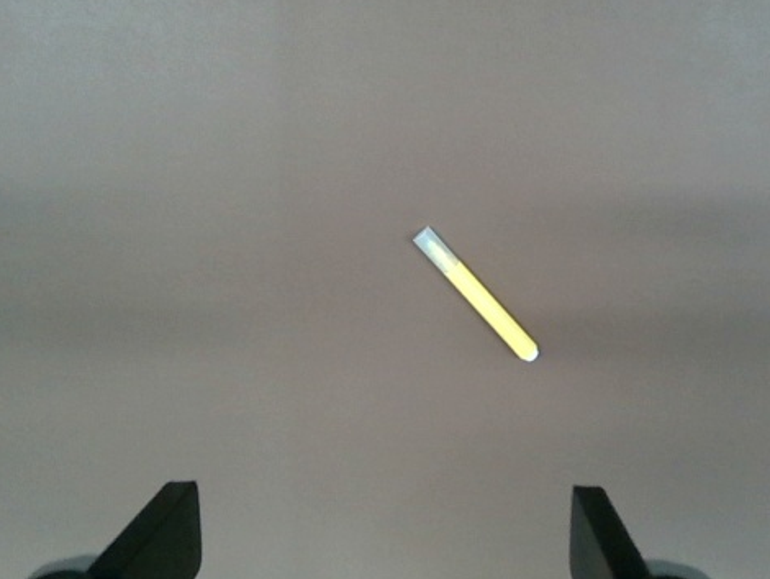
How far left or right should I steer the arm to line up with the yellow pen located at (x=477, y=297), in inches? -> 1.9in to the right.
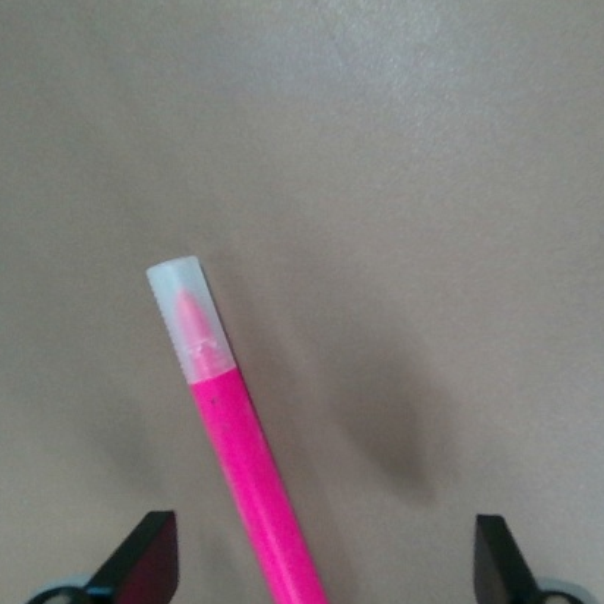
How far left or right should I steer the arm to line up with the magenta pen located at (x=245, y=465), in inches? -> 1.0in to the left.
